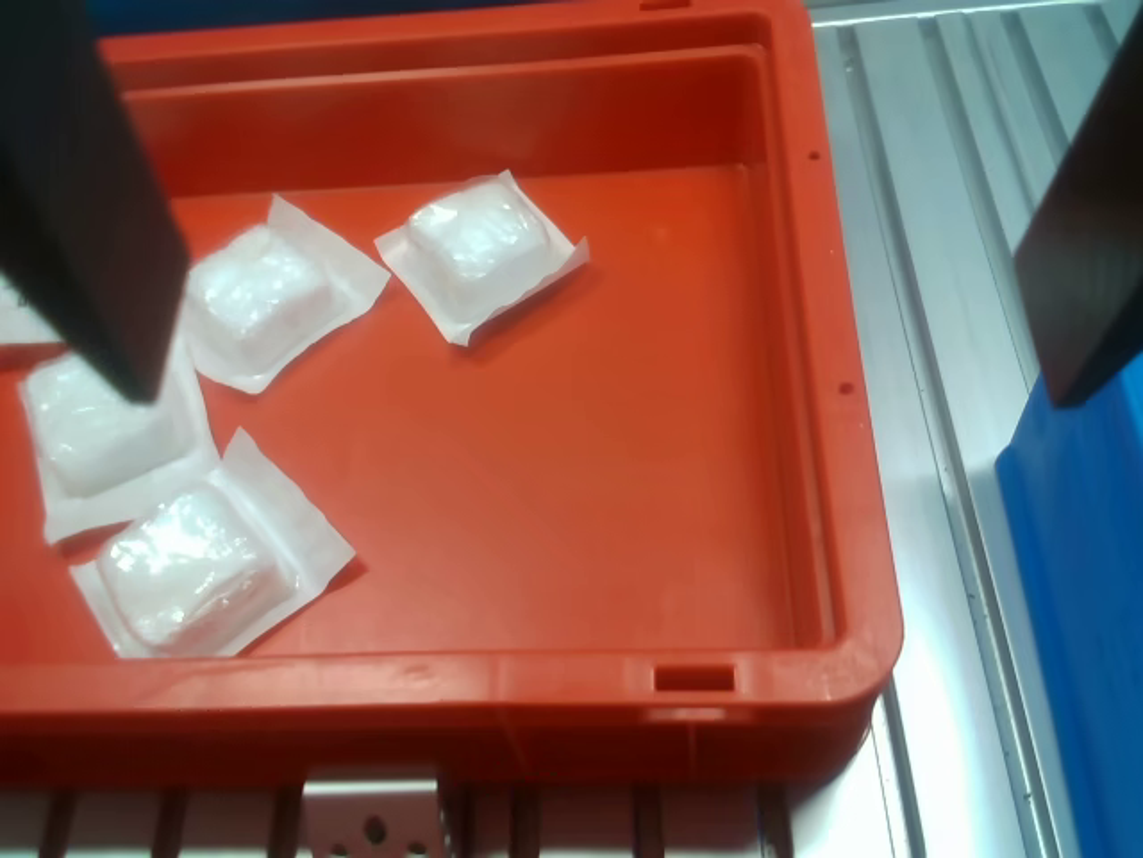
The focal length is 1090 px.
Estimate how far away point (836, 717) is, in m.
0.296
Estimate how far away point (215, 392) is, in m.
0.456
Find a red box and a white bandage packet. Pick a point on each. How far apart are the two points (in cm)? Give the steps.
Red box: pixel (609, 510), depth: about 41.1 cm
White bandage packet: pixel (236, 549), depth: about 38.4 cm
Offset in the image plane: about 13.3 cm
Depth offset = 41.1 - 38.4 = 2.7 cm
Distance = sqrt(offset in the image plane^2 + depth offset^2) = sqrt(13.3^2 + 2.7^2) = 13.6 cm
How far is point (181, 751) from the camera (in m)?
0.335
